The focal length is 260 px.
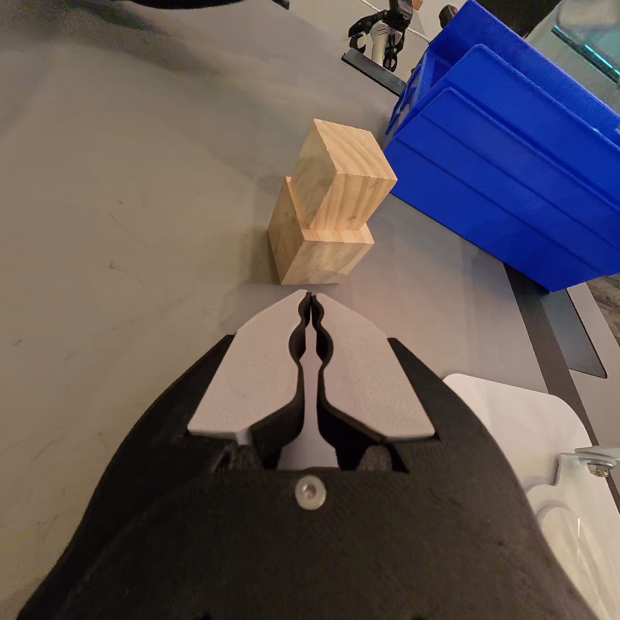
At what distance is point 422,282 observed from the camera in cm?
25.0

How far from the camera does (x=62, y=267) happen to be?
0.141m

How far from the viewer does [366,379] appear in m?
0.080

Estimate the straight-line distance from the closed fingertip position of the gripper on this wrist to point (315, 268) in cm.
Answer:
3.9

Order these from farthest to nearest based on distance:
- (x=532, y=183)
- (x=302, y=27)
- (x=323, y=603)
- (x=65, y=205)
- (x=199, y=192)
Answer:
(x=302, y=27)
(x=532, y=183)
(x=199, y=192)
(x=65, y=205)
(x=323, y=603)

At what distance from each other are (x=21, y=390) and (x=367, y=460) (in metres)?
0.151

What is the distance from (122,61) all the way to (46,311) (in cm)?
24.2

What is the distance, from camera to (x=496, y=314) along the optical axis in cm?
27.1

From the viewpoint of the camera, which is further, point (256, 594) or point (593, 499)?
point (593, 499)

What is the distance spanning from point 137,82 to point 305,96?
0.187 m

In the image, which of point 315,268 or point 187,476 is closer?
point 187,476

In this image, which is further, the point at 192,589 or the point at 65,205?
the point at 65,205

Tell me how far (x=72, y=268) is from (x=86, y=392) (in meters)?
0.070

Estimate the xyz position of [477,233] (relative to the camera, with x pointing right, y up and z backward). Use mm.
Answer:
(194, 88, -301)

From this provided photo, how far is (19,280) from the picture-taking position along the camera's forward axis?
5.18 inches

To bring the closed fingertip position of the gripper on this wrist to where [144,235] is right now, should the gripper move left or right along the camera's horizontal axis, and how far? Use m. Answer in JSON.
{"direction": "left", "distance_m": 0.106}

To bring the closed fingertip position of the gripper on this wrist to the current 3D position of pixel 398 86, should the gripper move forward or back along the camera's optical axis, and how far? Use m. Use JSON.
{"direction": "forward", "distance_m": 0.309}

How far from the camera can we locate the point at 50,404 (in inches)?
4.56

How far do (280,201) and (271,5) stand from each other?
0.463 m

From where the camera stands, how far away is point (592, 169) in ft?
0.711

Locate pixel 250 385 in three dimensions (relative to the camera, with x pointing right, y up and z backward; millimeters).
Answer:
(-18, -22, -77)

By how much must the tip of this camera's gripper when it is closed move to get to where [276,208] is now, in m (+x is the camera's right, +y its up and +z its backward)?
(-0.024, 0.064, -0.038)

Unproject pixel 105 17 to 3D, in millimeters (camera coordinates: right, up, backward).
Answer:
(-193, 276, -245)

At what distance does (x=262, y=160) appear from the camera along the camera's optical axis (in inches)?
9.49

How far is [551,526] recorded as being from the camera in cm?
16.9

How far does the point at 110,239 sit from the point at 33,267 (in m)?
0.038

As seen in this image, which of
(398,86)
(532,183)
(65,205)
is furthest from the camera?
(398,86)
